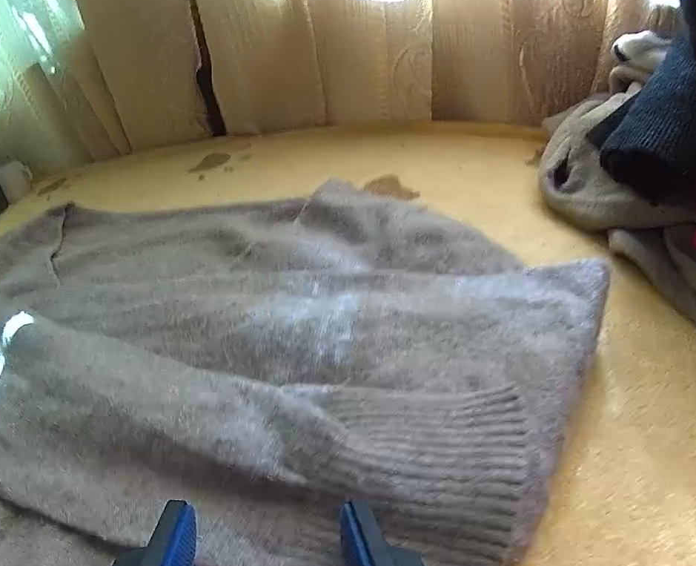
So how far away from us is the paw-print blanket at (x=655, y=464) in this picture?
(A) 7.0 cm
(B) 14.0 cm
B

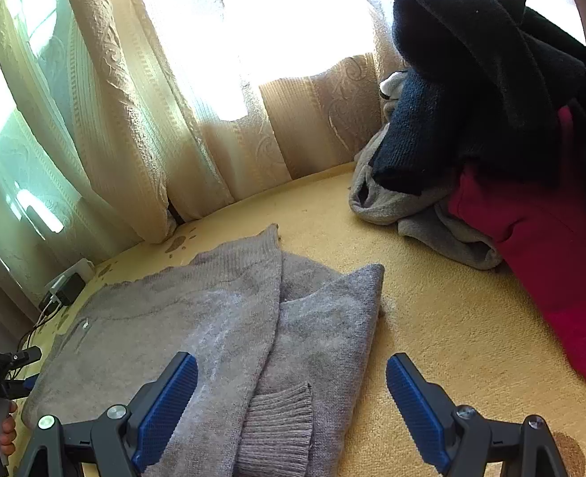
So how far away from us is the spot at (x=123, y=426) in this picture?
(A) 7.7 cm
(B) 5.3 cm
B

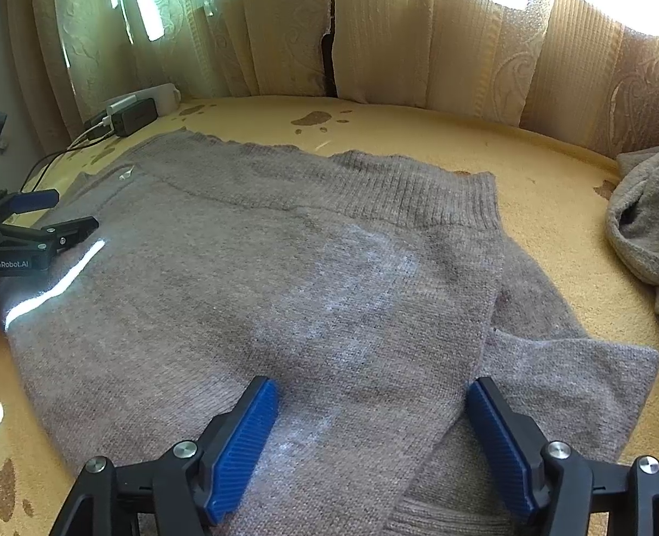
So how far away from us is the curtains at (x=423, y=20) in this picture?
(A) 23.8 cm
(B) 11.2 cm
(C) 50.7 cm
(D) 107.9 cm
A

